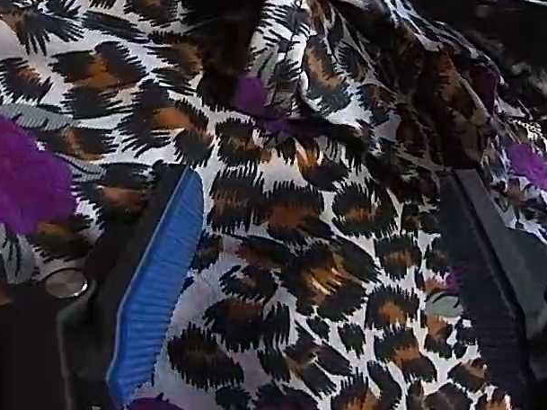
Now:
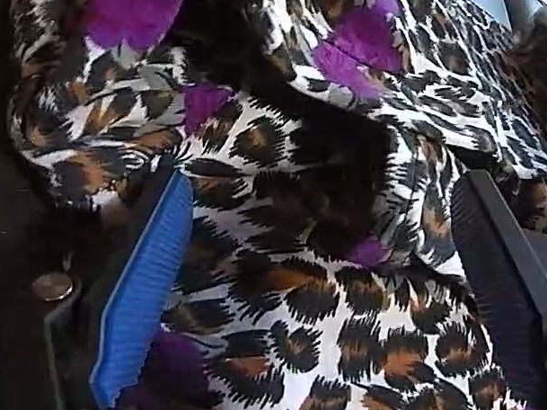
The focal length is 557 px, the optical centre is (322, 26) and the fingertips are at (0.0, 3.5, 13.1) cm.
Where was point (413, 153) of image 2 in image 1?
[296, 0]
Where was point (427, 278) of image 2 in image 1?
[317, 133]
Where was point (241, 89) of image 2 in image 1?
out of view
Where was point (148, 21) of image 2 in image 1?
out of view
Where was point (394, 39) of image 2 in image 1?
out of view
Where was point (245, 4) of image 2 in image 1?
out of view
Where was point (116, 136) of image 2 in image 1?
out of view
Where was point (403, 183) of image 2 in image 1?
[282, 23]
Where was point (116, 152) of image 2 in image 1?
out of view
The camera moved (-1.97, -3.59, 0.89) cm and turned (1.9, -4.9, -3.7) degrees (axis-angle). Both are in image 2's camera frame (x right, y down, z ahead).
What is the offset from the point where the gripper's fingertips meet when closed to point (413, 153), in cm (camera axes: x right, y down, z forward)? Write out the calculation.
Match in image 1: (296, 0)
Lens distortion: small
Corrected for the turn = (296, 0) rotated by (-1.9, 4.9, 3.7) degrees = (345, 18)
Parallax in y = 18 − 153 = -135 px
Pixels from centre = 18 − 26 = -8 px
Depth = (focal length × move down − pixels from centre × move ahead) ÷ parallax = (557 × (-3.59) − (-8) × 0.89) ÷ (-135) = (-1999.63 − (-7.12)) ÷ (-135) = -1992.51 ÷ (-135) = 14.8 cm
Right of the camera = (x − centre x) × depth ÷ focal length = (413 − 322) × 14.8 ÷ 557 = 2.4 cm
Down from the camera = (y − centre y) × depth ÷ focal length = (153 − 26) × 14.8 ÷ 557 = 3.4 cm
Offset = (right, down, depth) − fingertips = (2.4, 3.4, 14.8) − (0.0, 3.5, 13.1) = (2.4, -0.1, 1.7) cm
Between the fingers? no
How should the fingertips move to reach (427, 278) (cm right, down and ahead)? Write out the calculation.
Match in image 1: (317, 133)
Lens distortion: too large to triangulate
Estimated depth ≈ 14.5 cm
Right of the camera ≈ 3.0 cm
Down from the camera ≈ 7.2 cm
Offset = (right, down, depth) − fingertips = (3.0, 7.2, 14.5) − (0.0, 3.5, 13.1) = (3.0, 3.7, 1.4) cm
Between the fingers? no
